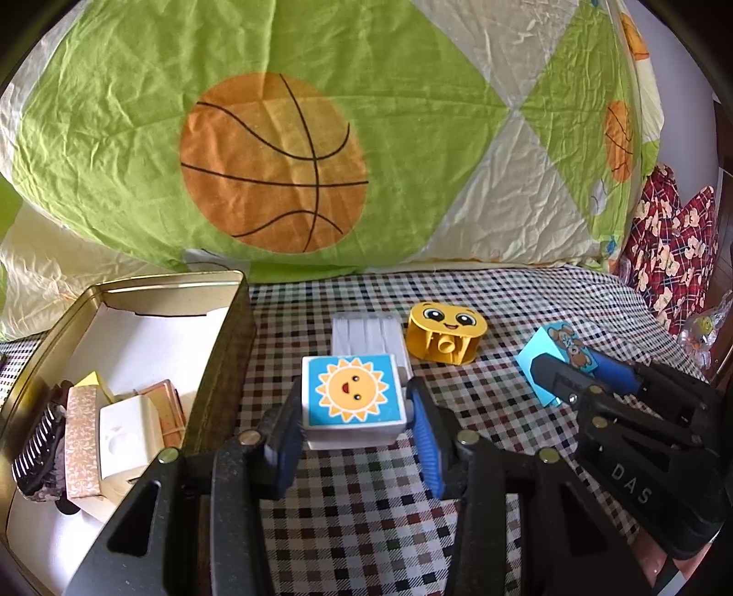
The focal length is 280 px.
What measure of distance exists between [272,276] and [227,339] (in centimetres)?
13.7

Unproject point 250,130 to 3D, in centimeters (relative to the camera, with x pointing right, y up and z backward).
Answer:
(-8.0, 13.5, -16.4)

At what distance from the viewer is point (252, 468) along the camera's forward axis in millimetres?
67

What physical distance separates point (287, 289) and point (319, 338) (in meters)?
0.09

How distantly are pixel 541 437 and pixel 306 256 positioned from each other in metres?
0.24

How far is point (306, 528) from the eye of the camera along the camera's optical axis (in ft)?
0.36

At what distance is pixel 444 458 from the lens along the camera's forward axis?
70 millimetres

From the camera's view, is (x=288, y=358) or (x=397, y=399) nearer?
(x=397, y=399)

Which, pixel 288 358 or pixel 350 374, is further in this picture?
pixel 288 358

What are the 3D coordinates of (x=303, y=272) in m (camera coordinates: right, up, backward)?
(-0.056, 0.043, -0.285)

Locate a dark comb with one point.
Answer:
(37,445)

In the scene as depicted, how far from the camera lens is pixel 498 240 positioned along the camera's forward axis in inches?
11.92

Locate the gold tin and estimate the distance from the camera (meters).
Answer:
(229, 330), 0.161 meters

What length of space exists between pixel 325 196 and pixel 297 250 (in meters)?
0.06

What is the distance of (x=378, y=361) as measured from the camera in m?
0.11

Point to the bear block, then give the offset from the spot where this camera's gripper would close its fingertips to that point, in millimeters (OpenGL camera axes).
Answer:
[557, 353], offset (107, 13, 9)

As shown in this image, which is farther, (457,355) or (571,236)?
(571,236)

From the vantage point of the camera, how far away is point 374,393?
0.10m

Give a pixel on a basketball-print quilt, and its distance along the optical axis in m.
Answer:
[275,165], 0.188 m

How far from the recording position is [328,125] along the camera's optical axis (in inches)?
7.11

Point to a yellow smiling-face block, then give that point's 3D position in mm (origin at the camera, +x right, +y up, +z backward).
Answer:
(447,333), at (64, -14, -194)

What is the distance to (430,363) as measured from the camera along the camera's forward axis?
210 millimetres
